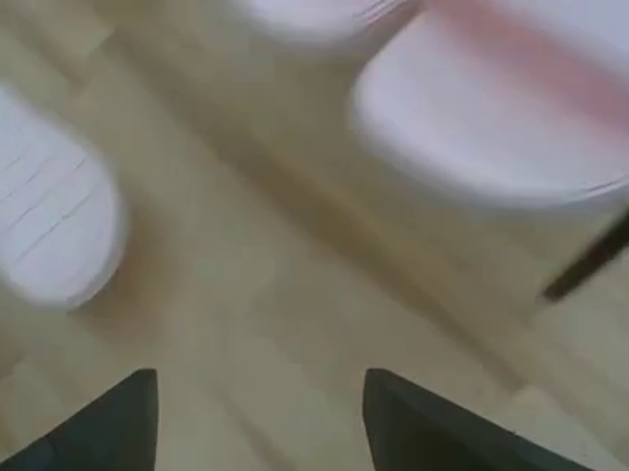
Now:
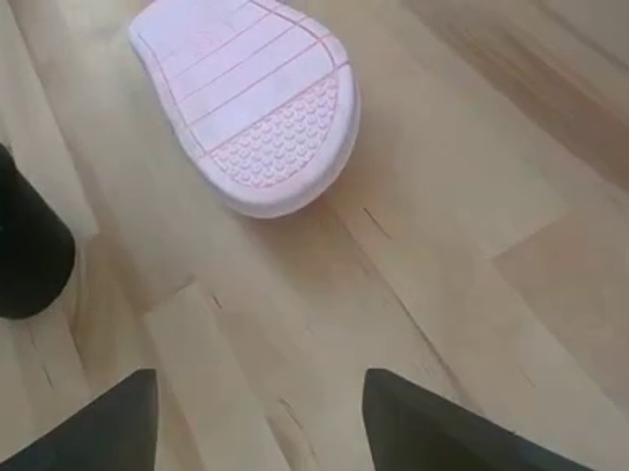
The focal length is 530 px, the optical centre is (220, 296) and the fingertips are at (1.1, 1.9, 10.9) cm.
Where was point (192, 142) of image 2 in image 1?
[0, 251]
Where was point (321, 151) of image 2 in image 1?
[99, 254]
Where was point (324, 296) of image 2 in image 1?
[137, 360]
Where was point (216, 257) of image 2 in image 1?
[41, 334]
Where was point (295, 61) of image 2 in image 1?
[70, 179]
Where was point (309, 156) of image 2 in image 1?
[89, 258]
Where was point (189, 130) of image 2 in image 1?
out of view
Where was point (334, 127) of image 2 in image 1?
[104, 233]
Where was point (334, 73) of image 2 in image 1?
[100, 189]
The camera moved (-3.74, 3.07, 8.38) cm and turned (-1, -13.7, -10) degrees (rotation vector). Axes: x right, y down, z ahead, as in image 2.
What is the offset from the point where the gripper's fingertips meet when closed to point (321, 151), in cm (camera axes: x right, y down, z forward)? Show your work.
In image 1: (99, 254)
Lens distortion: small
With the camera's turn undone = (99, 254) rotated by (1, 13.7, 10) degrees = (237, 237)
Shift in y = 237 - 151 = 86 px
Pixels from centre = 237 - 296 = -59 px
Depth = (focal length * move down - pixels from centre * move ahead) / shift = (530 * 3.07 - (-59) * 8.38) / 86 = (1627.1 - (-494.42)) / 86 = 2121.52 / 86 = 24.7 cm
Right of the camera = (x - centre x) * depth / focal length = (321 - 220) * 24.7 / 530 = 4.7 cm
Down from the camera = (y - centre y) * depth / focal length = (151 - 296) * 24.7 / 530 = -6.8 cm
From the fingertips = (right, down, depth) - fingertips = (4.7, -6.8, 24.7) - (1.1, 1.9, 10.9) = (3.6, -8.7, 13.8) cm
If I closed now, would that point be between the fingertips? no
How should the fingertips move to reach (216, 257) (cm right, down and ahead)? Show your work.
In image 1: (41, 334)
Lens distortion: small
With the camera's turn undone = (41, 334) rotated by (1, 13.7, 10) degrees = (171, 304)
Shift in y = 304 - 257 = 47 px
Pixels from centre = 304 - 296 = 8 px
Depth = (focal length * move down - pixels from centre * move ahead) / shift = (530 * 3.07 - 8 * 8.38) / 47 = (1627.1 - 67.04) / 47 = 1560.06 / 47 = 33.2 cm
Right of the camera = (x - centre x) * depth / focal length = (216 - 220) * 33.2 / 530 = -0.3 cm
Down from the camera = (y - centre y) * depth / focal length = (257 - 296) * 33.2 / 530 = -2.4 cm
From the fingertips = (right, down, depth) - fingertips = (-0.3, -2.4, 33.2) - (1.1, 1.9, 10.9) = (-1.4, -4.3, 22.3) cm
If I closed now, would that point be between the fingertips? no
